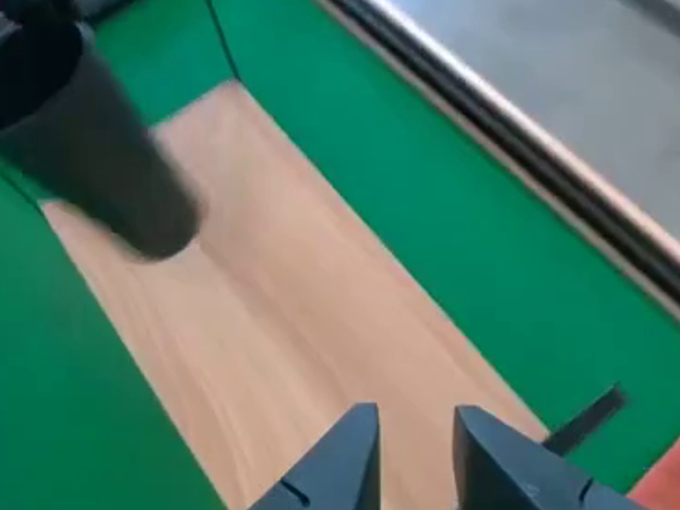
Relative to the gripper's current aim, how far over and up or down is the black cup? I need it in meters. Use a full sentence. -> For a straight-on approach to the black cup, shift the end effector 0.154m to the left and 0.035m up.
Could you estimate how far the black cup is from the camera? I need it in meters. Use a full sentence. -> The range from the camera to the black cup is 0.284m.
